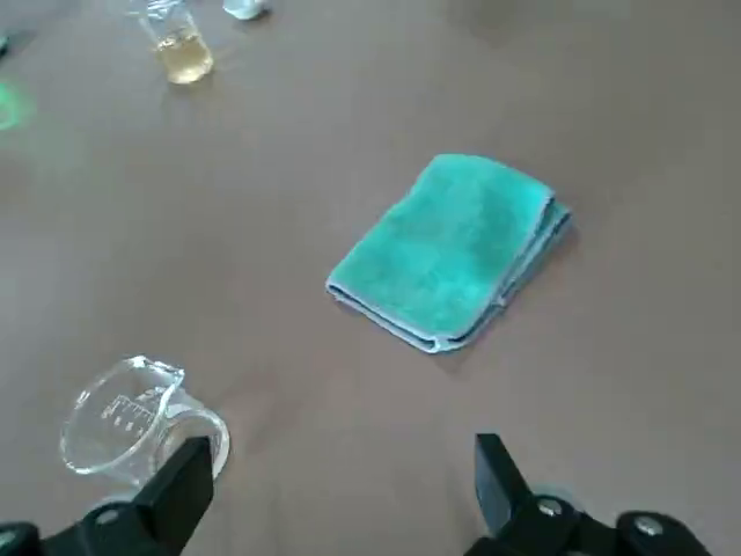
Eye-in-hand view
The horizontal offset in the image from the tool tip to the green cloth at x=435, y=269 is 5 centimetres to the right.
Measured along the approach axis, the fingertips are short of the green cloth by 16 centimetres.
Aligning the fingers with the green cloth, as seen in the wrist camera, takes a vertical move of 4 centimetres up.
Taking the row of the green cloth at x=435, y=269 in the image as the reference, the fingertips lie below it.
